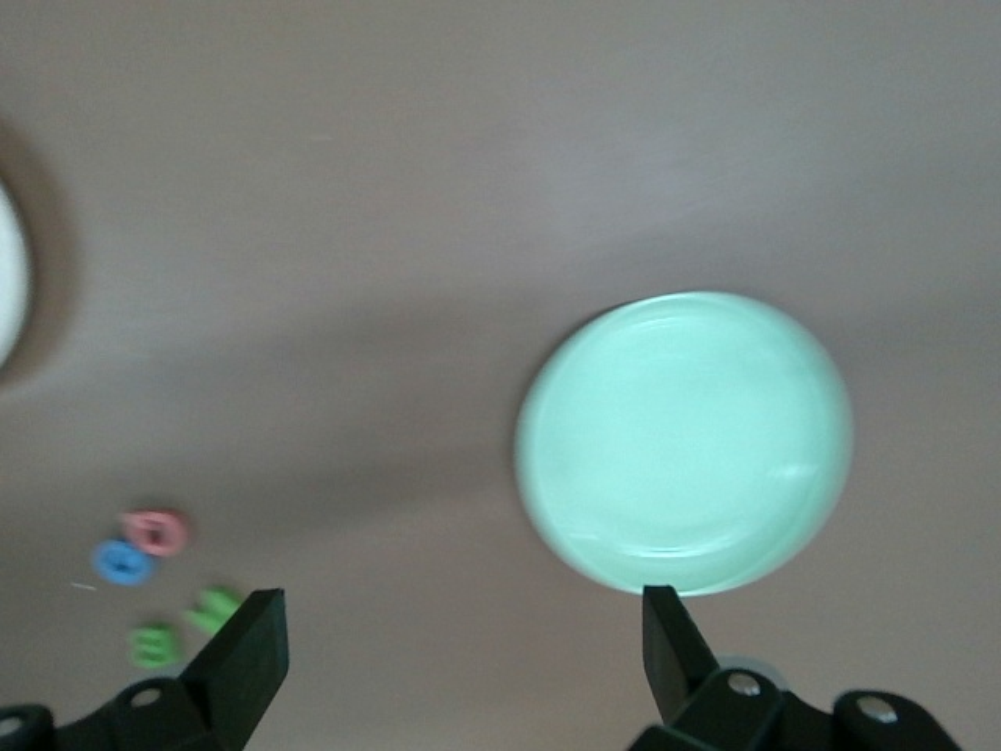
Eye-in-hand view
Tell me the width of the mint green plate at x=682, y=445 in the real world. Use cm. 20.6 cm
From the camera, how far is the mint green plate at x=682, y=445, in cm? 39.6 cm
